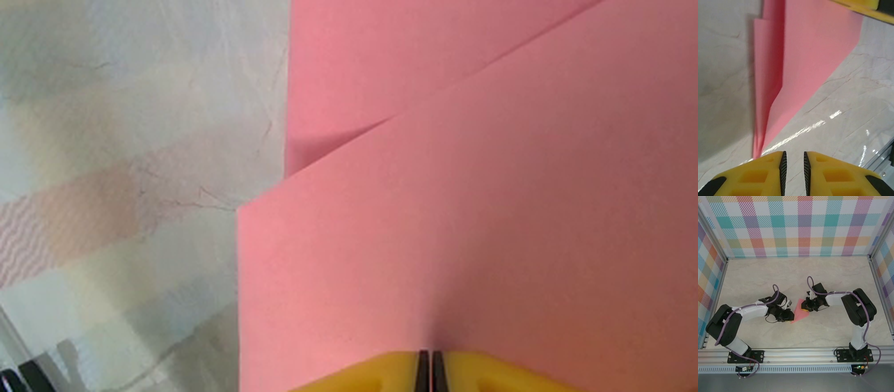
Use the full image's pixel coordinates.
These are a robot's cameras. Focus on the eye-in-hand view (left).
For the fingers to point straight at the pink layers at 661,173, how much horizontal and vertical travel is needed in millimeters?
19 mm to the right, then 42 mm up
